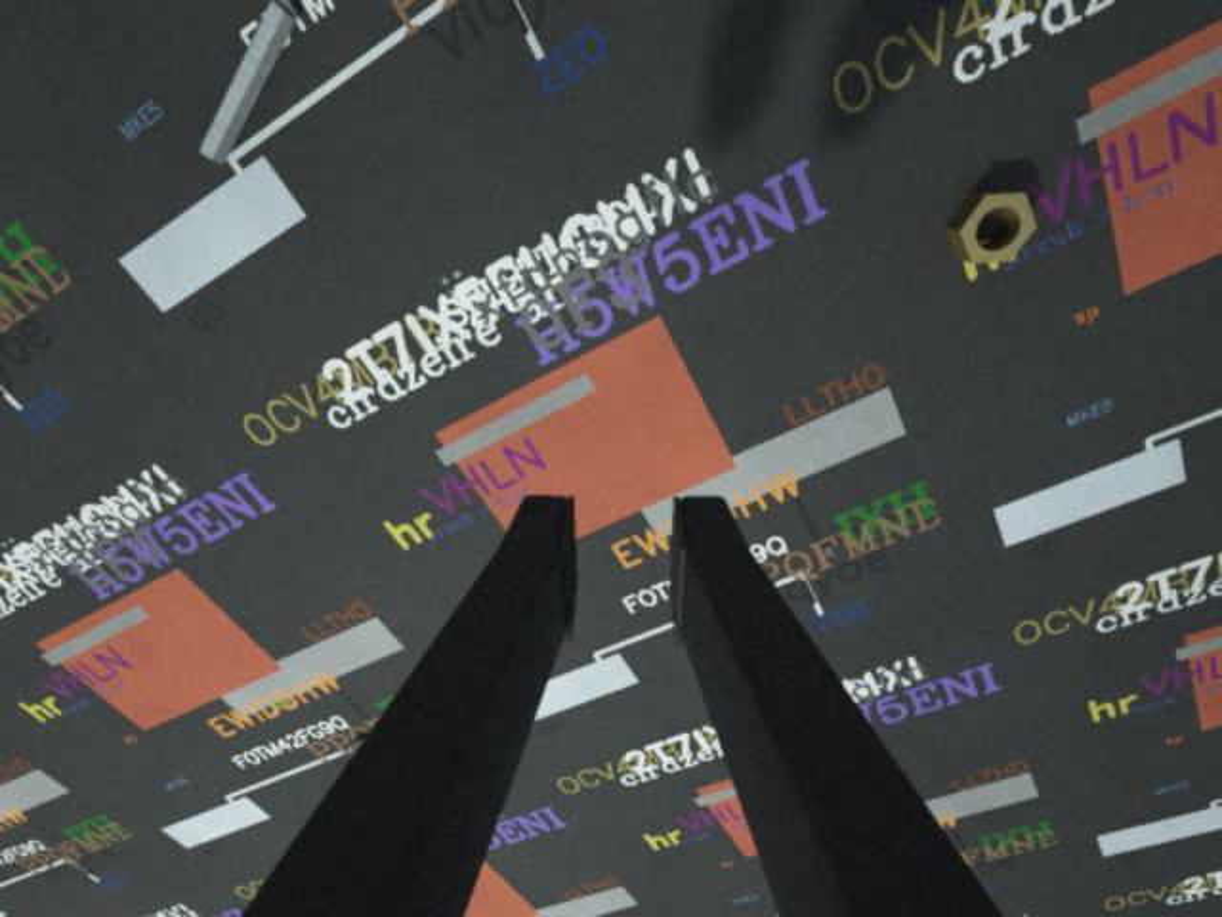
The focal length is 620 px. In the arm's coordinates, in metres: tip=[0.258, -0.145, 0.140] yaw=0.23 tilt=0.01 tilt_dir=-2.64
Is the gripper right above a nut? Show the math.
Nut: pixel (1005, 235)
Where the gripper would land: (627, 381)
Gap right in the picture ≈ 0.115 m
Gap up in the picture ≈ 0.049 m
Picture right, in the arm's axes = (cos(yaw), sin(yaw)) = (cos(0.23), sin(0.23)) = (0.974, 0.228)
Picture up, in the arm's axes = (-sin(yaw), cos(yaw)) = (-0.228, 0.974)
Move = gap right · picture right + gap up · picture up = 0.115 · (0.974, 0.228) + 0.049 · (-0.228, 0.974) = (0.101, 0.074) m
Goal = tip + move = (0.258, -0.145) + (0.101, 0.074) = (0.359, -0.071) m
Length of the move = √(0.101² + 0.074²) = 0.125 m
Lined up (within 0.02 m)? 0.125 ≥ 0.02, so no
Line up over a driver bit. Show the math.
Driver bit: pixel (249, 81)
Where the gripper would land: (627, 381)
Gap right in the picture ≈ -0.107 m
Gap up in the picture ≈ 0.091 m
Picture right, in the arm's axes = (cos(yaw), sin(yaw)) = (cos(0.23), sin(0.23)) = (0.974, 0.228)
Picture up, in the arm's axes = (-sin(yaw), cos(yaw)) = (-0.228, 0.974)
Move = gap right · picture right + gap up · picture up = -0.107 · (0.974, 0.228) + 0.091 · (-0.228, 0.974) = (-0.125, 0.064) m
Goal = tip + move = (0.258, -0.145) + (-0.125, 0.064) = (0.133, -0.081) m
Length of the move = √((-0.125)² + 0.064²) = 0.140 m
Lined up to begin with (within 0.02 m)? 0.140 ≥ 0.02, so no
